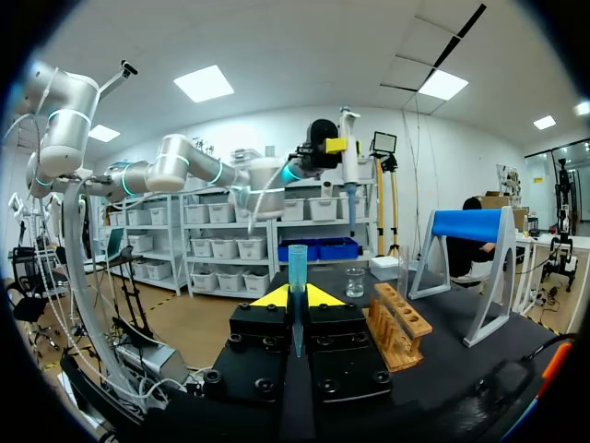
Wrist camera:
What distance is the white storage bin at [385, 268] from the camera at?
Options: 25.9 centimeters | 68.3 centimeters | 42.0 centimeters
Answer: 68.3 centimeters
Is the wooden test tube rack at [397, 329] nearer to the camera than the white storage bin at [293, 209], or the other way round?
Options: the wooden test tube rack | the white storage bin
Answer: the wooden test tube rack
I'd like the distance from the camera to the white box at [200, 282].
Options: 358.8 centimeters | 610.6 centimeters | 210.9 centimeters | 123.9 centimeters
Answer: 210.9 centimeters
